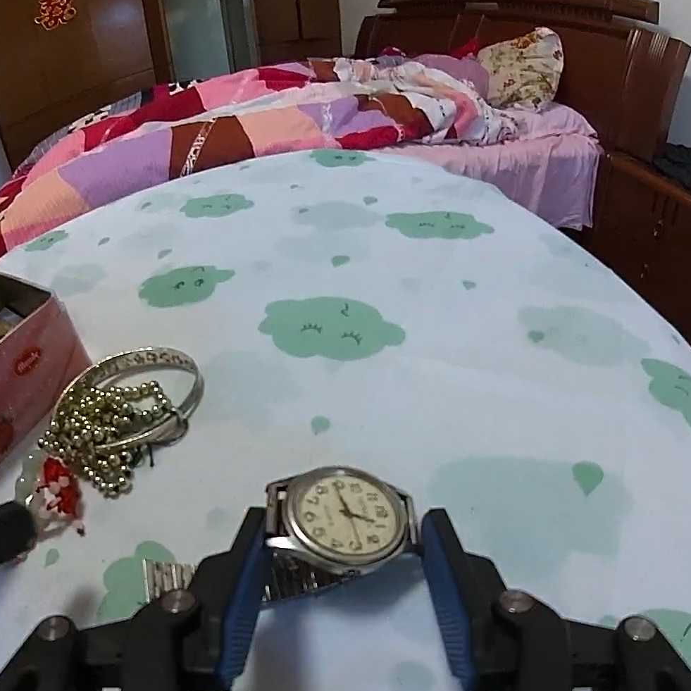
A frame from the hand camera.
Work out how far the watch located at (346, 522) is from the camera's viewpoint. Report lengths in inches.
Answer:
4.4in, roughly.
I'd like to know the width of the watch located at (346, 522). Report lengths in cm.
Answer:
4.1cm
